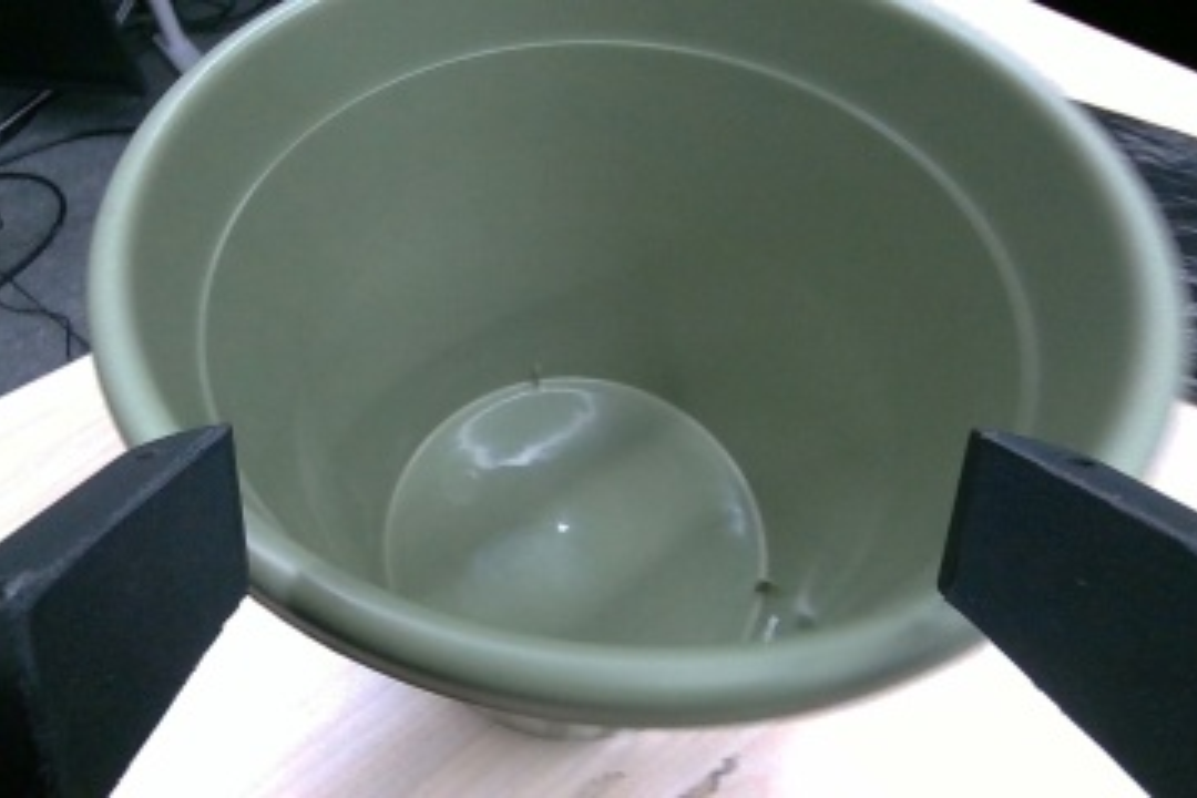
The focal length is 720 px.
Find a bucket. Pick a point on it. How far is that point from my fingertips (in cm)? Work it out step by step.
Where the fingertips would meet: at (590, 447), depth ≈ 11.4 cm
Bucket: at (623, 334), depth ≈ 23.8 cm
Ahead = object depth - fingertip depth = 23.8 - 11.4 = 12.4 cm
Right of the fingertips ≈ 2.1 cm
Down from the fingertips ≈ -2.9 cm
Total distance = sqrt(ahead^2 + right^2 + down^2) = sqrt(12.4^2 + 2.1^2 + (-2.9)^2) = 12.9 cm
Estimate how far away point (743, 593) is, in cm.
21.0
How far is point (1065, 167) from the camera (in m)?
0.16
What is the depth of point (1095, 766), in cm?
26.6
